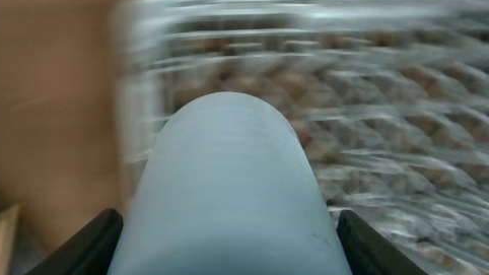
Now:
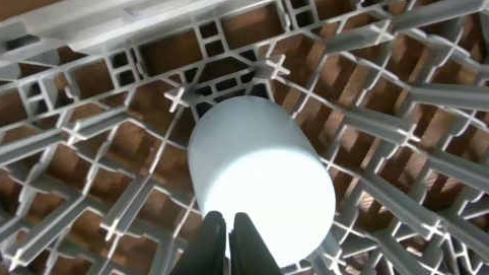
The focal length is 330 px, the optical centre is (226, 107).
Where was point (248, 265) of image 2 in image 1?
on the gripper
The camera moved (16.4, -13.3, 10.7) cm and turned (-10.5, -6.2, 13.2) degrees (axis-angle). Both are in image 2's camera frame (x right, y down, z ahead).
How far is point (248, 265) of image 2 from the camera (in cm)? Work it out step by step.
In image 1: it moves with the camera, so can't triangulate
Depth ≈ 6.3 cm
